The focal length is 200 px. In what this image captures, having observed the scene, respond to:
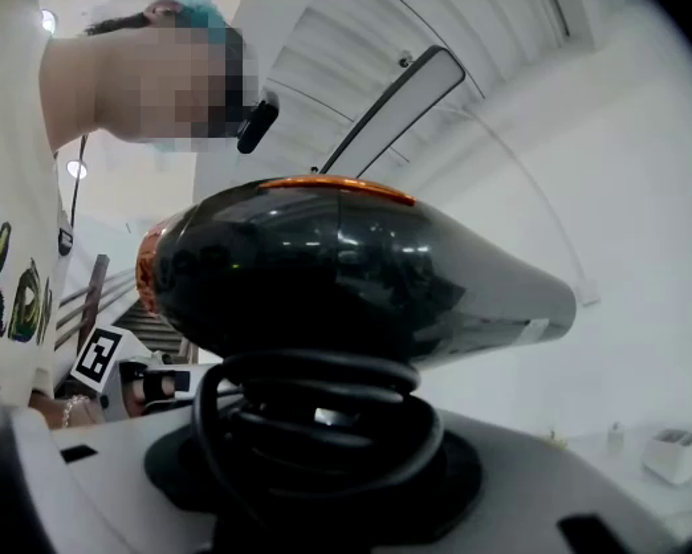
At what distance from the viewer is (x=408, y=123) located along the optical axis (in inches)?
33.09

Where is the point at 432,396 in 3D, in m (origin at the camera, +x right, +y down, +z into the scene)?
(0.532, 0.694, 1.031)

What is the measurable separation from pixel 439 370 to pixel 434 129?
1.550 metres

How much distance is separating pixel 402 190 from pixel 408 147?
1.026 ft

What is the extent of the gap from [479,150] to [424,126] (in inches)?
15.51

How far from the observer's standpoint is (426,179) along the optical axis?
131.0cm

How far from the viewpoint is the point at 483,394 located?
2.699ft

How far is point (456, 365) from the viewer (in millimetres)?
976

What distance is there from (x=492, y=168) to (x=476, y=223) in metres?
0.331

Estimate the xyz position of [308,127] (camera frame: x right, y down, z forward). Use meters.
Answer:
(-0.209, -0.926, 1.094)

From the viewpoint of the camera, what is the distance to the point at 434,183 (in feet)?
4.143

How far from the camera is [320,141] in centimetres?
119.3

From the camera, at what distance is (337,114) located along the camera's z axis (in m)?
1.047

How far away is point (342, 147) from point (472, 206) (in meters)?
0.773

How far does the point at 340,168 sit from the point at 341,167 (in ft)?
0.035

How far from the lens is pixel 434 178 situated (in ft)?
4.139

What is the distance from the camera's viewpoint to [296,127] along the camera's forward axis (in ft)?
3.532

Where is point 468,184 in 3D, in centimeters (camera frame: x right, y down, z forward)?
(72.3, -54.9, 106.9)
